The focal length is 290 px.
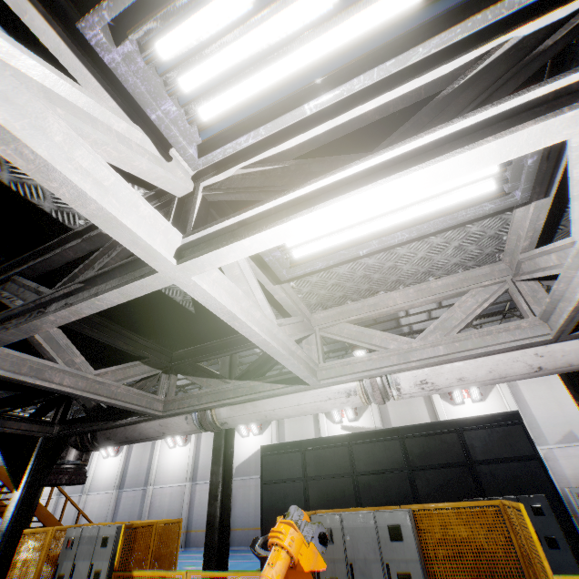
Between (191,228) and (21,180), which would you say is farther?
(21,180)

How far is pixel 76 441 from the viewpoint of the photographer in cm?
407

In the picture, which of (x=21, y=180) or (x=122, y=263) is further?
(x=21, y=180)

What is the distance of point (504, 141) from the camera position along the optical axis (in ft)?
3.10

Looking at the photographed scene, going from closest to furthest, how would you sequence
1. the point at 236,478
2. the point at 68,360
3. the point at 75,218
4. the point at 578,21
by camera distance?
the point at 578,21
the point at 75,218
the point at 68,360
the point at 236,478

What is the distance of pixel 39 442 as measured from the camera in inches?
155

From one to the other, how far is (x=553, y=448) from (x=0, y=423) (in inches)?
912

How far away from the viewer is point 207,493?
22.7 m

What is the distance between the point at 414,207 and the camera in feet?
5.84

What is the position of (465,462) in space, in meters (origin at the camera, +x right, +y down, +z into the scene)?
(5.93, 5.83, 9.78)

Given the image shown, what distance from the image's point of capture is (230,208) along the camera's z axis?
6.82ft

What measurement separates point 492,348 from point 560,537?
9.81 metres

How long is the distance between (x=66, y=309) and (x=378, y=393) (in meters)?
2.54

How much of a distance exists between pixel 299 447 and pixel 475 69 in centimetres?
1339

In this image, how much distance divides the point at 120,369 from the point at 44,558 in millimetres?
9999

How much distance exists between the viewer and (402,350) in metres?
2.69

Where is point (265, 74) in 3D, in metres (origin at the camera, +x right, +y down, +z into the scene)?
(-0.09, -0.84, 1.14)

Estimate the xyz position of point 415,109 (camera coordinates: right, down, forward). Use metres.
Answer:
(0.70, -0.99, 1.61)

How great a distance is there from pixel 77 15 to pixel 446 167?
161 centimetres

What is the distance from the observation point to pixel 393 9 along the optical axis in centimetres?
101

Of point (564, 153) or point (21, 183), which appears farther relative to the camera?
point (21, 183)

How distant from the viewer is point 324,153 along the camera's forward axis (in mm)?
1784

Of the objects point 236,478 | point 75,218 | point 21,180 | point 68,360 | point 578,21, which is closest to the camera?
point 578,21
